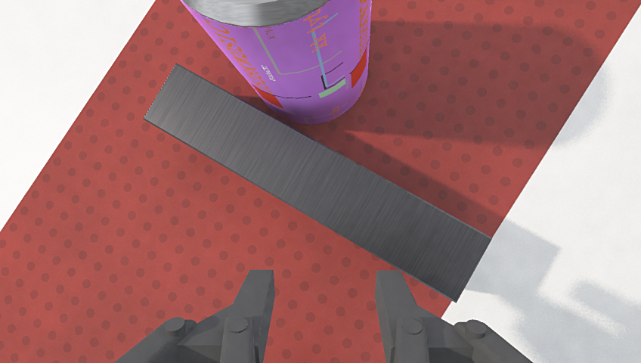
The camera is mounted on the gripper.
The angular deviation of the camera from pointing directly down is 8°.
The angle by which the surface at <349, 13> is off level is 90°.
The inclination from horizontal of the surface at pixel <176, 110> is 0°.
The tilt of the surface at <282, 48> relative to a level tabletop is 90°.
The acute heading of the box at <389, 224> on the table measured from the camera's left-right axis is 30°.
